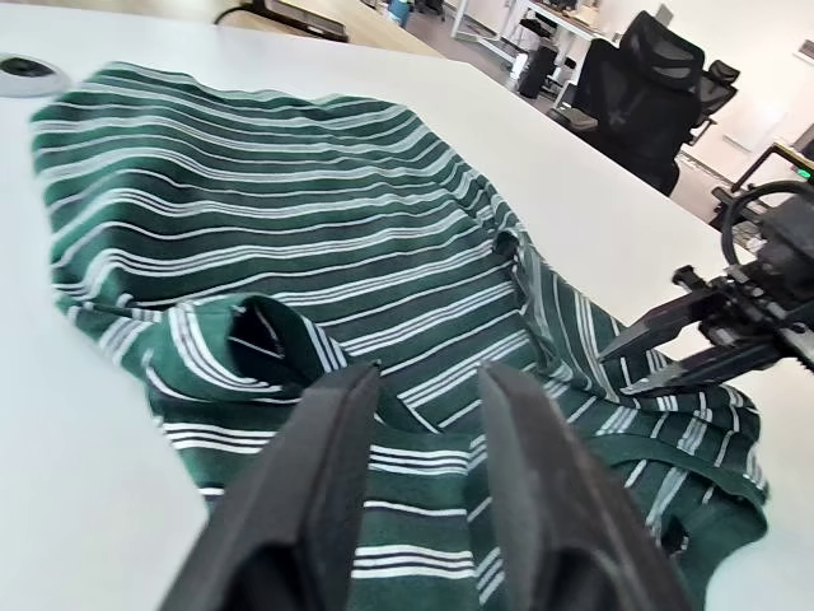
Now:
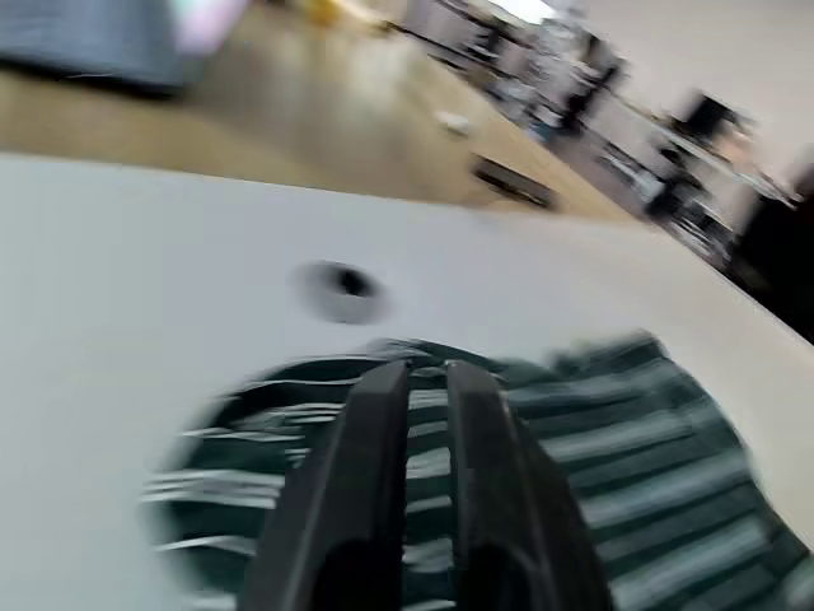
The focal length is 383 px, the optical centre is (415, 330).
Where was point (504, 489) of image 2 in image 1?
on the gripper
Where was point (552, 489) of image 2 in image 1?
on the gripper
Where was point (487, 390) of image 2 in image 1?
on the gripper
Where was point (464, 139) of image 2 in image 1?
out of view
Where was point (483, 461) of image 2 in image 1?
on the gripper
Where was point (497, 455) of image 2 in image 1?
on the gripper
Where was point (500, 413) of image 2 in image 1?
on the gripper
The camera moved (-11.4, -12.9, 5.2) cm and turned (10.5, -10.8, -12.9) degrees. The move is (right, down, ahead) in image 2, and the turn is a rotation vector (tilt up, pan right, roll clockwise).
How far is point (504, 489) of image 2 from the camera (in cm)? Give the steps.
In image 1: it moves with the camera, so can't triangulate
Estimated depth ~ 5.7 cm
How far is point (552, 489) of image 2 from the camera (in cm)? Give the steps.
In image 1: it moves with the camera, so can't triangulate
Estimated depth ~ 5.9 cm
